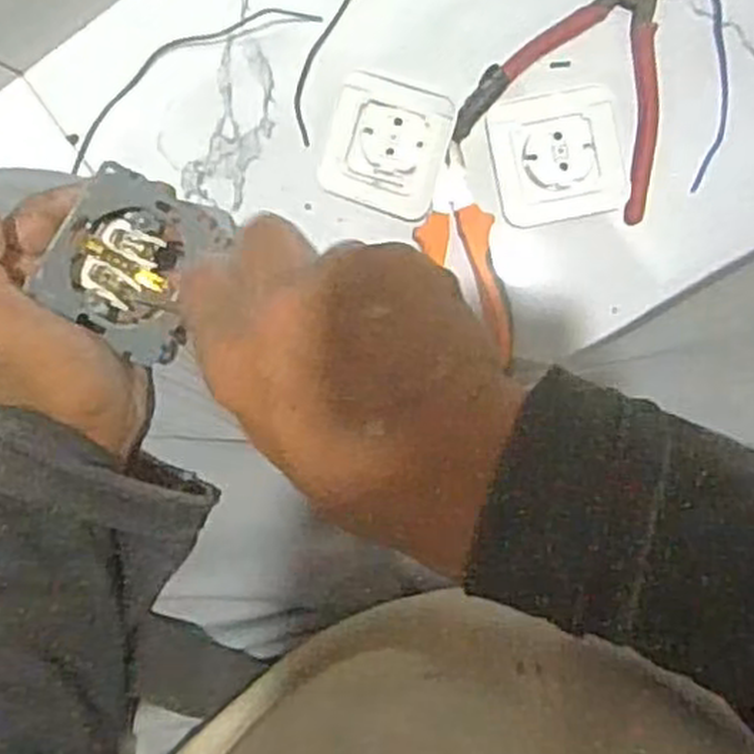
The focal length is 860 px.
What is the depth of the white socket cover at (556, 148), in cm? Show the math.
Opposite edges: (546, 94), (568, 221)
Physical span ≈ 8.0 cm
Span in the image = √((568 - 546)² + (221 - 94)²) = 129 px
Depth = focal length · physical span / span in the image = 860 · 8.0 / 129 = 53.3 cm
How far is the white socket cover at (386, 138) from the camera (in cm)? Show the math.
Opposite edges: (406, 83), (366, 207)
Physical span ≈ 8.1 cm
Span in the image = √((406 - 366)² + (207 - 83)²) = 130 px
Depth = focal length · physical span / span in the image = 860 · 8.1 / 130 = 53.6 cm
